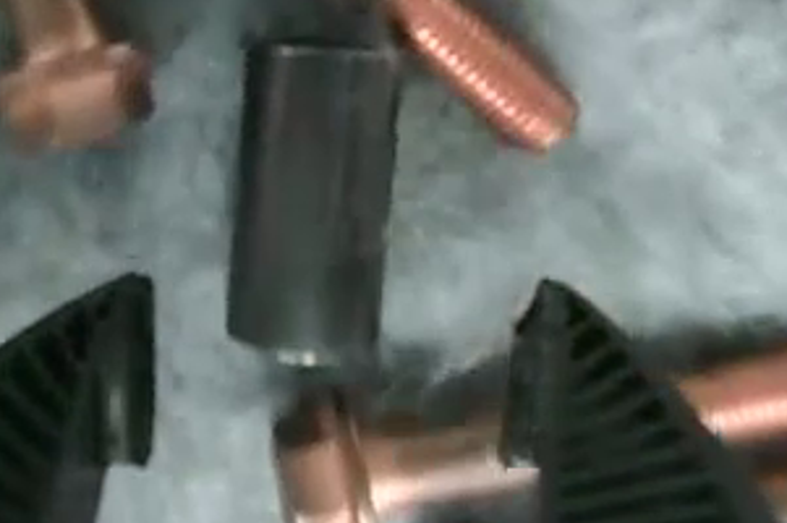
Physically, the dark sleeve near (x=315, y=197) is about 36 millimeters in length.
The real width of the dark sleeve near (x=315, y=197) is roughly 17 millimeters.
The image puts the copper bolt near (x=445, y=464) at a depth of 135 millimeters.
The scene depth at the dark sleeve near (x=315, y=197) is 126 millimeters.
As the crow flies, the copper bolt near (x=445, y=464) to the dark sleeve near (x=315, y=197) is 36 millimeters.
